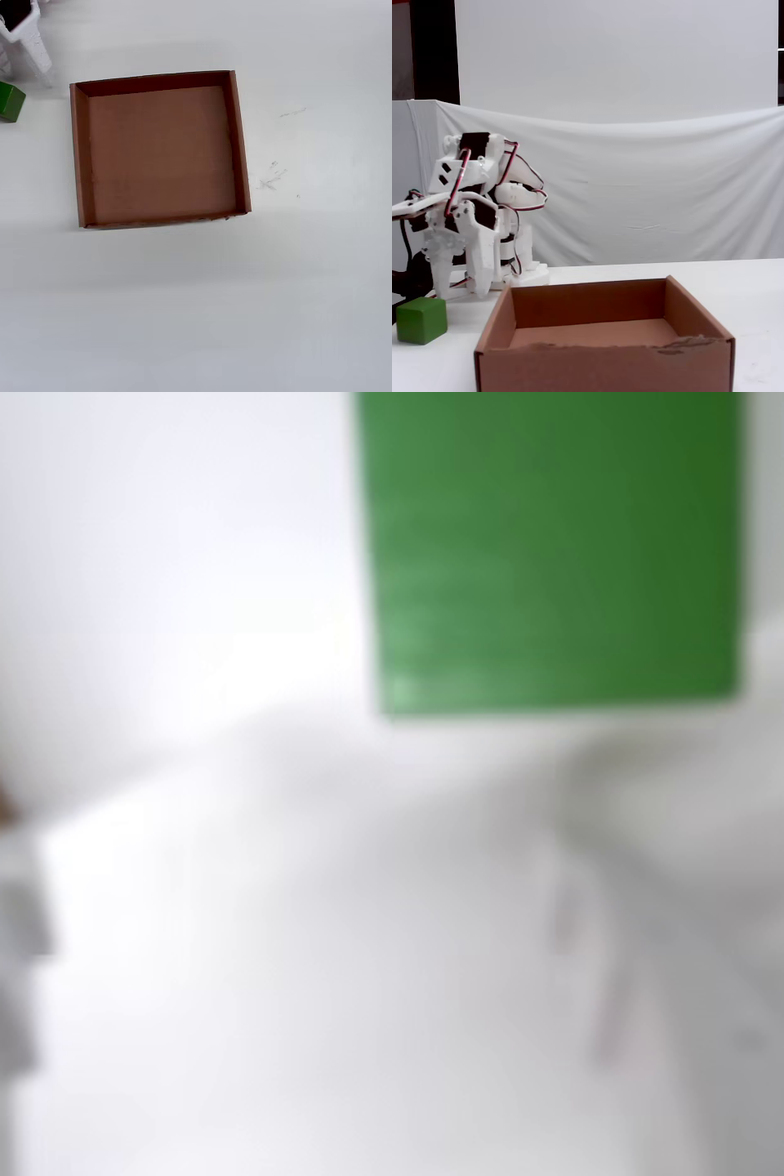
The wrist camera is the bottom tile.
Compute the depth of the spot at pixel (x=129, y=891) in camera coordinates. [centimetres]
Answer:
Around 30.8 centimetres.
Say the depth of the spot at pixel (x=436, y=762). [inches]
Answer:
Around 11.2 inches.
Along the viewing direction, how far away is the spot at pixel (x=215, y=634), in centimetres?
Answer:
It's roughly 29.3 centimetres from the lens.
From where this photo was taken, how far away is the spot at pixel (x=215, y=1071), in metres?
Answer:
The camera is 0.316 metres from the spot at pixel (x=215, y=1071).
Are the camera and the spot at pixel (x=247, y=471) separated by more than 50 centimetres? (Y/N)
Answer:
N.
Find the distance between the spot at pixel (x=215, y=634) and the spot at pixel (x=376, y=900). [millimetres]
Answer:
I get 43 millimetres.
